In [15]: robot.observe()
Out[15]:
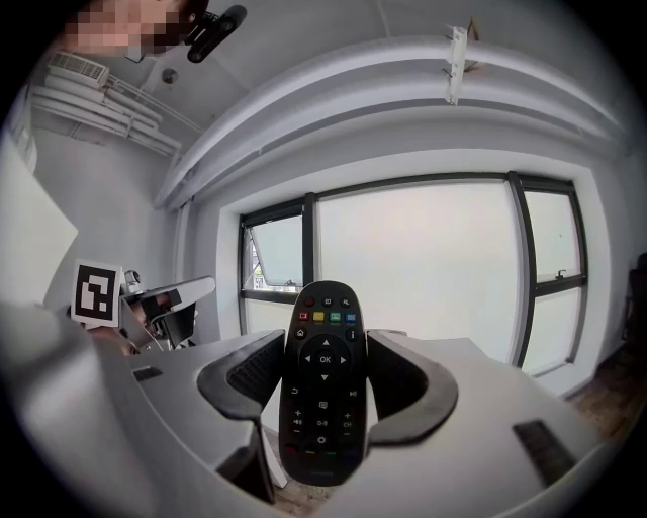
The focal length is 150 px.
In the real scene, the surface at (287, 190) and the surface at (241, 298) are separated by 1.19 metres, point to point.
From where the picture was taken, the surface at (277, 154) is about 1.02 metres away.
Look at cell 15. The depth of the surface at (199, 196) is 1.44 metres.
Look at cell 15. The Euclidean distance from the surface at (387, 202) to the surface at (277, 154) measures 0.92 metres.
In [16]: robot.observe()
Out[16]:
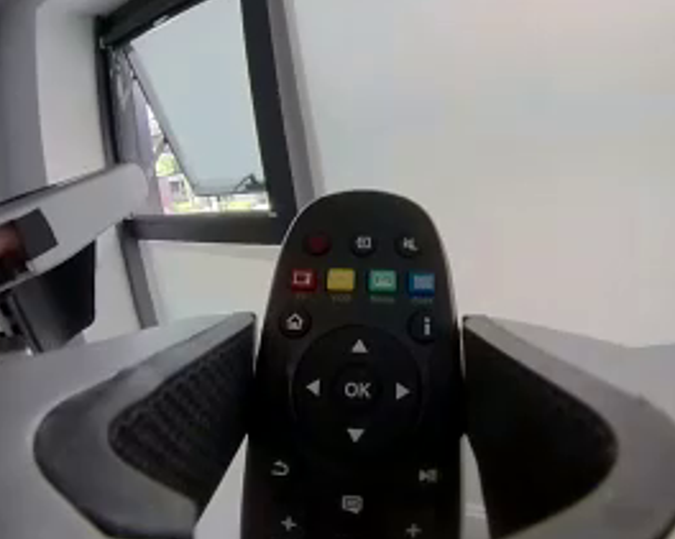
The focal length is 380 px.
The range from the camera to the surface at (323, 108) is 0.93 metres.
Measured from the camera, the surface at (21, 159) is 1.33 metres away.
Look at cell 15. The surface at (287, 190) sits 1.15 metres from the camera.
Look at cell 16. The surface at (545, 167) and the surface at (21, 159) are 1.87 metres apart.
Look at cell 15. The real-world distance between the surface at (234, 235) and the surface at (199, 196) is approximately 0.71 metres.
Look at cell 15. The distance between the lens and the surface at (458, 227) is 0.84 metres.
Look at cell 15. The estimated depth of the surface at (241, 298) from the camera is 1.47 metres.
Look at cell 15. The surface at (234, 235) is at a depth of 1.48 metres.
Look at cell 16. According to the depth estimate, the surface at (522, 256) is 0.83 metres from the camera.
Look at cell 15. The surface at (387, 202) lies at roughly 1.05 metres from the camera.
